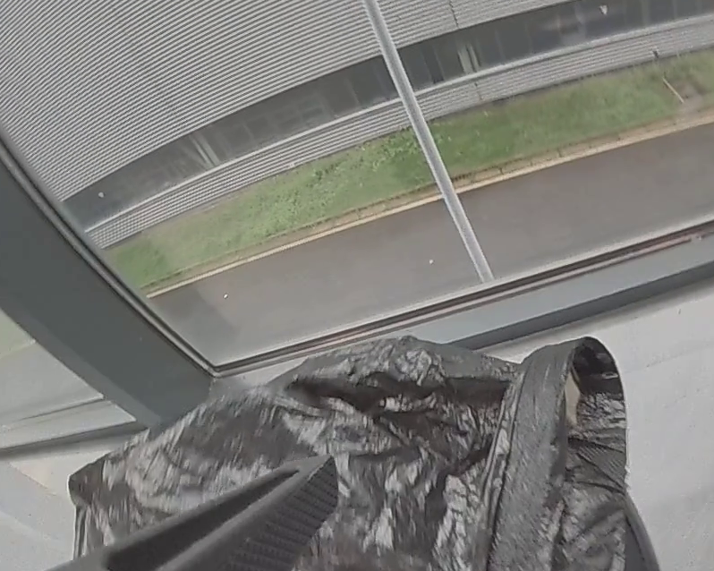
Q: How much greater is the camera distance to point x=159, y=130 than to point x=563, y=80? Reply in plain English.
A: Point x=159, y=130 is farther by 0.128 m.
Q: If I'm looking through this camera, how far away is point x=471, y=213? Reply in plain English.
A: It's about 0.706 m away.
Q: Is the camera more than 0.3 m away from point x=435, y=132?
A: Yep
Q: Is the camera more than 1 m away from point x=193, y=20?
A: Nope
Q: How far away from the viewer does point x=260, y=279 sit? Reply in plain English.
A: Roughly 0.840 m from the viewpoint.
